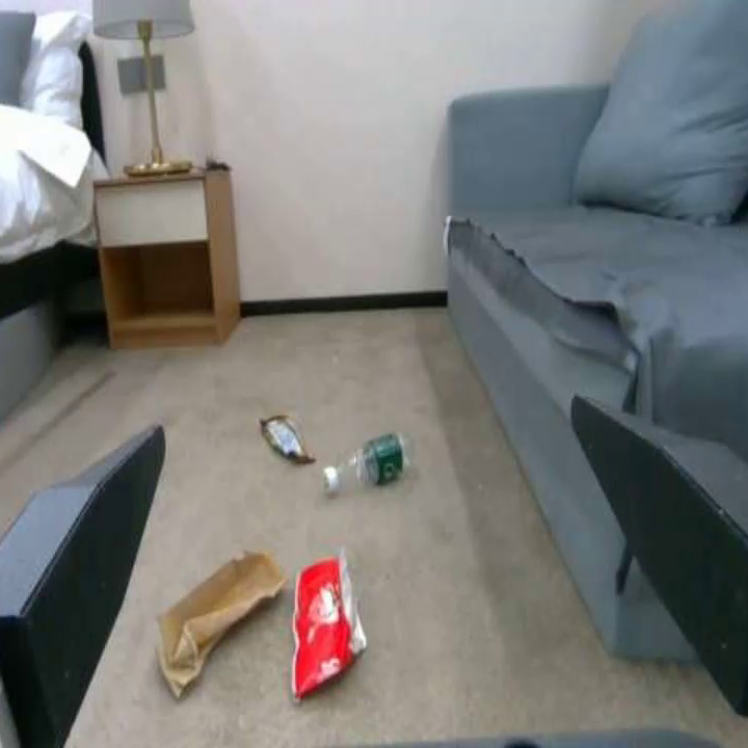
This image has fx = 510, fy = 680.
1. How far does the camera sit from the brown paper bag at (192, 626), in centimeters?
Roughly 61.5 centimeters
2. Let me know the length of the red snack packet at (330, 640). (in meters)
Roughly 0.146 meters
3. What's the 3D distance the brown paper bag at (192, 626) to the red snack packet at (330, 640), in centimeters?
Roughly 16.8 centimeters
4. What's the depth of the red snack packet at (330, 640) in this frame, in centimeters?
Roughly 59.7 centimeters
